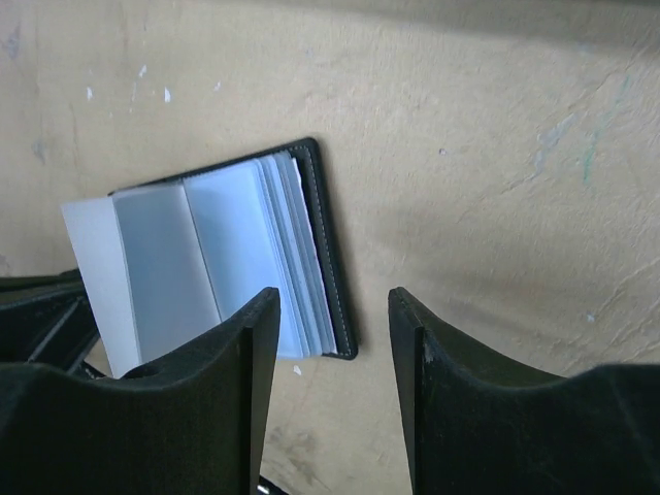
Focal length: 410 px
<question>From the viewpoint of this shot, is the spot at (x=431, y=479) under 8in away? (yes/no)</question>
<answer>yes</answer>
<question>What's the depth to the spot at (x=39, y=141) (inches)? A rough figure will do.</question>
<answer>Depth: 12in.</answer>
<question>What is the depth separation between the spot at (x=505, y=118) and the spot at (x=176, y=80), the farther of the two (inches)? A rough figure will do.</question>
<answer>Close to 3in.</answer>
